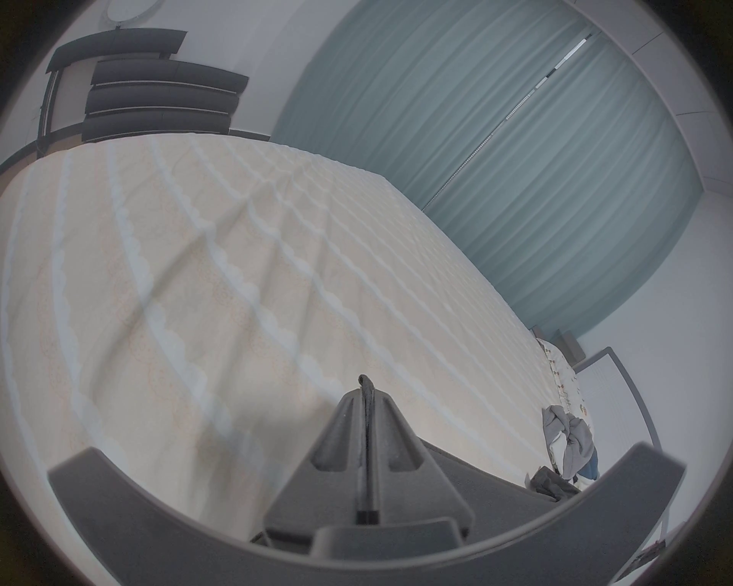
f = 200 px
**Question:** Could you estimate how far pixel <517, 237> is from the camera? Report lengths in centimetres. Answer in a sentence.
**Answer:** Pixel <517, 237> appears at a camera distance of 113.4 centimetres.

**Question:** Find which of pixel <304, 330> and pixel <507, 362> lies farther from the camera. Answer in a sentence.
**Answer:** Comparing pixel <507, 362> and pixel <304, 330>, the more distant object is pixel <507, 362>.

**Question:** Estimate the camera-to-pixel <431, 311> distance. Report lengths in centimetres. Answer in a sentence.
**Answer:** The range from the camera to pixel <431, 311> is 34.6 centimetres.

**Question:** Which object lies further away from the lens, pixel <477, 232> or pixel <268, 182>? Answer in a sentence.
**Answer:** Seen from the camera, of pixel <477, 232> and pixel <268, 182> the further one is pixel <477, 232>.

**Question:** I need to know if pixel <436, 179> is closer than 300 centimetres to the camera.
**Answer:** Yes

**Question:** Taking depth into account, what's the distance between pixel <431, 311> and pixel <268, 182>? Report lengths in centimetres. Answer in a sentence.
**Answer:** The distance separating pixel <431, 311> and pixel <268, 182> is roughly 36.5 centimetres.

